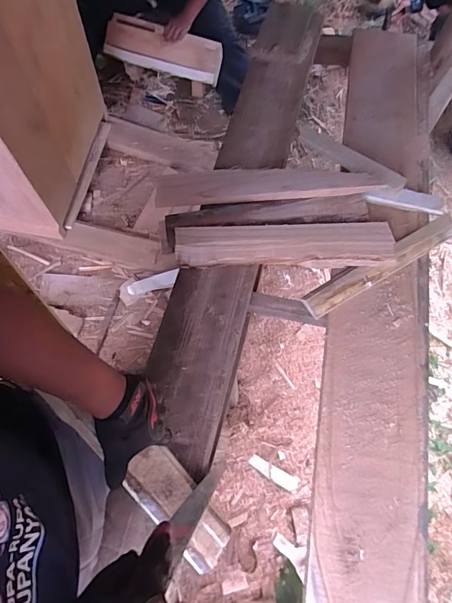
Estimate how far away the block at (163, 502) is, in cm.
59.6
